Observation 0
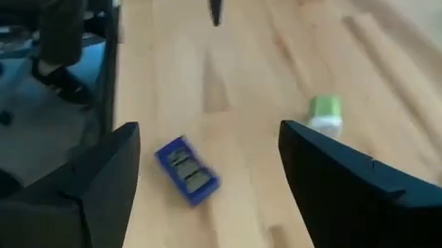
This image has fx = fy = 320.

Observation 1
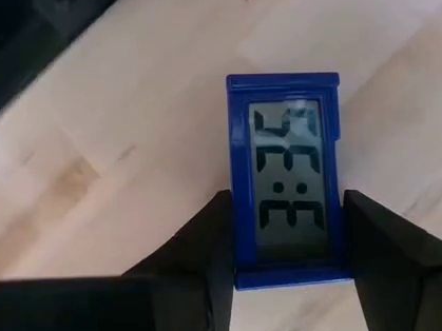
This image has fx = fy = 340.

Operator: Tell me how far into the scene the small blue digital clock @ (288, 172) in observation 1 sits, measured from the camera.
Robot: Depth: 10.1 centimeters.
